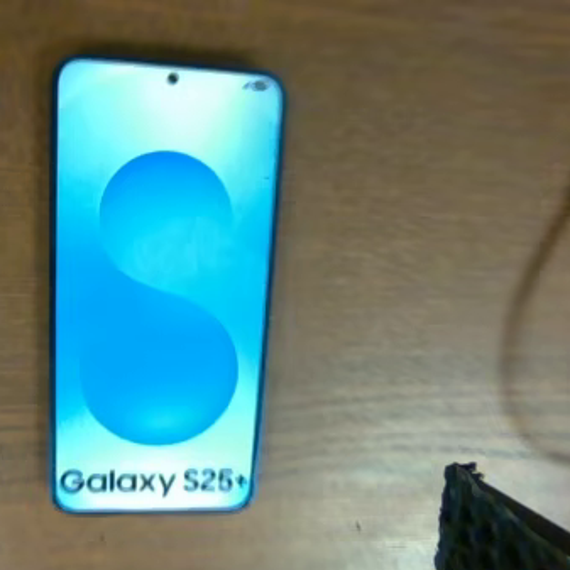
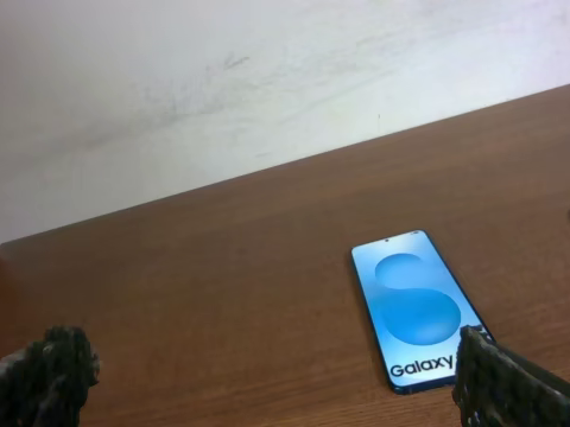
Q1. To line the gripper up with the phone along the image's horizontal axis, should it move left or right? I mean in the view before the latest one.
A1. left

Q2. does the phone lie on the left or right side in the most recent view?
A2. right

